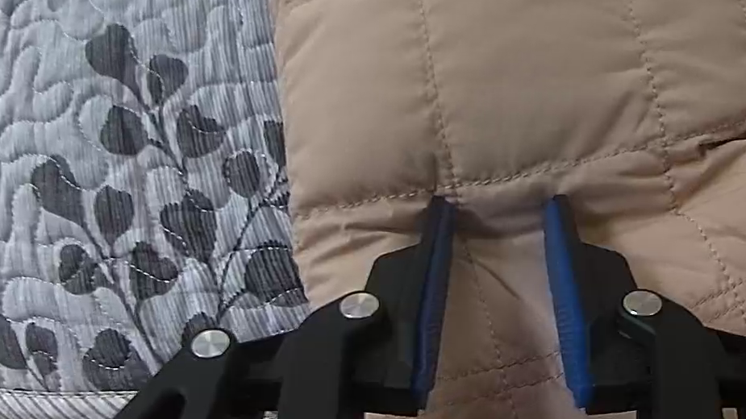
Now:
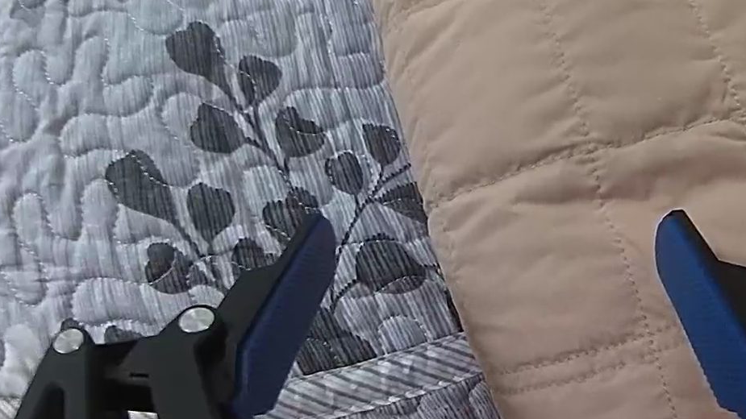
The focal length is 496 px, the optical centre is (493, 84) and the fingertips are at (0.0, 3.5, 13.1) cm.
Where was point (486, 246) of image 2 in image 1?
[340, 268]
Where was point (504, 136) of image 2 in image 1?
[356, 163]
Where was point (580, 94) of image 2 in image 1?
[447, 120]
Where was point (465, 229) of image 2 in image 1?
[319, 250]
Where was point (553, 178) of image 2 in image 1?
[415, 211]
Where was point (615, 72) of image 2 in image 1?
[496, 90]
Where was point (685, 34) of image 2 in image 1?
[604, 35]
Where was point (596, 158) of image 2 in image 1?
[460, 195]
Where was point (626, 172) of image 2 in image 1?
[493, 210]
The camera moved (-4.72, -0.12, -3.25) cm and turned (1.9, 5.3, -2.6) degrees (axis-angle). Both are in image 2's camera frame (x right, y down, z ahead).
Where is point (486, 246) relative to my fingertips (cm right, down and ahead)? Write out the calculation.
Match in image 1: (340, 268)
Lens distortion: noticeable, but triangulation still works here
Without the rotation = (340, 268) rotated by (-1.9, -5.3, 2.6) degrees = (277, 285)
Disparity in x = 277 - 486 = -209 px
Pixels from centre = 277 - 493 = -216 px
Depth = (focal length · move right - pixels from centre · move ahead) / disparity = (496 · (-4.72) - (-216) · (-3.25)) / (-209) = (-2341.12 - 702) / (-209) = -3043.12 / (-209) = 14.6 cm
Right of the camera ≈ -0.2 cm
Down from the camera ≈ 4.9 cm
From the fingertips = (right, down, depth) - fingertips = (-0.2, 4.9, 14.6) - (0.0, 3.5, 13.1) = (-0.2, 1.4, 1.5) cm
Between the fingers? maybe
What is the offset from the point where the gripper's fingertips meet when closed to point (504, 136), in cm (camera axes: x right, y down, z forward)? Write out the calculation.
Match in image 1: (356, 163)
Lens distortion: small
Without the rotation = (356, 163) rotated by (-1.9, -5.3, 2.6) degrees = (300, 175)
Disparity in x = 300 - 504 = -204 px
Pixels from centre = 300 - 493 = -193 px
Depth = (focal length · move right - pixels from centre · move ahead) / disparity = (496 · (-4.72) - (-193) · (-3.25)) / (-204) = (-2341.12 - 627.25) / (-204) = -2968.37 / (-204) = 14.6 cm
Right of the camera = (x - centre x) · depth / focal length = (504 - 493) · 14.6 / 496 = 0.3 cm
Down from the camera = (y - centre y) · depth / focal length = (136 - 84) · 14.6 / 496 = 1.5 cm
From the fingertips = (right, down, depth) - fingertips = (0.3, 1.5, 14.6) - (0.0, 3.5, 13.1) = (0.3, -2.0, 1.5) cm
Between the fingers? no
